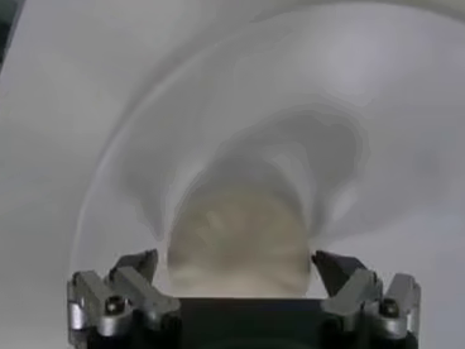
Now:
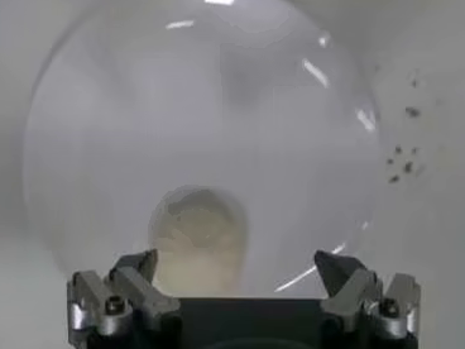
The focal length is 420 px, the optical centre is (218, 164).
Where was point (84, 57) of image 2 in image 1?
[192, 97]
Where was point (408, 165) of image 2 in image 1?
out of view
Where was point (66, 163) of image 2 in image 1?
[134, 245]
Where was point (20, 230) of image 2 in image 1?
[54, 321]
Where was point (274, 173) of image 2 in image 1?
[441, 329]
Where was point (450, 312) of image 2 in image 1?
out of view
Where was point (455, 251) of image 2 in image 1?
out of view
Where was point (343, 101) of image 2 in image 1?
out of view
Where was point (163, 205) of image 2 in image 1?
hidden
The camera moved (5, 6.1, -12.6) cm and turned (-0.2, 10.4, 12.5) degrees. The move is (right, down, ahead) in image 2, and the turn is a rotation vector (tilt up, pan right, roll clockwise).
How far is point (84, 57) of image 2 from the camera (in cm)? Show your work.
In image 1: (192, 97)
Lens distortion: small
With the camera's turn undone = (192, 97) rotated by (0.2, -10.4, -12.5) degrees = (100, 109)
Parallax in y = 109 - 57 = 52 px
Pixels from centre = 109 - 164 = -55 px
Depth = (focal length * move down - pixels from centre * move ahead) / parallax = (420 * 6.1 - (-55) * (-12.6)) / 52 = (2562 - 693) / 52 = 1869 / 52 = 35.9 cm
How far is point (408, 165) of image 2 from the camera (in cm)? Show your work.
In image 1: out of view, so can't triangulate
Depth by eye: about 41.5 cm
